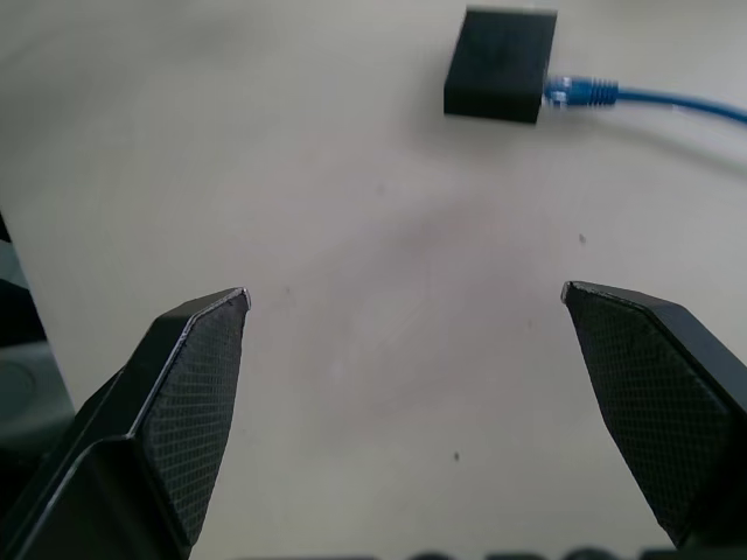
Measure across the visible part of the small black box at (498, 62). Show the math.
True span ≈ 4.3 cm
Edges: (453, 55), (546, 70)
Span in the image = √((546 - 453)² + (70 - 55)²) = 94 px
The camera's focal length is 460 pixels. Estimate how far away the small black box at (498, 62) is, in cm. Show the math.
Depth = focal length · true span / span in the image = 460 · 4.3 / 94 = 21.0 cm
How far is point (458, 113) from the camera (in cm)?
21.8
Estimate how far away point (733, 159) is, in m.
0.19
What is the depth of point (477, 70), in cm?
20.9
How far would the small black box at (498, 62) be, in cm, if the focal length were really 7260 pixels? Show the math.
Depth = focal length · true span / span in the image = 7260 · 4.3 / 94 = 332.1 cm
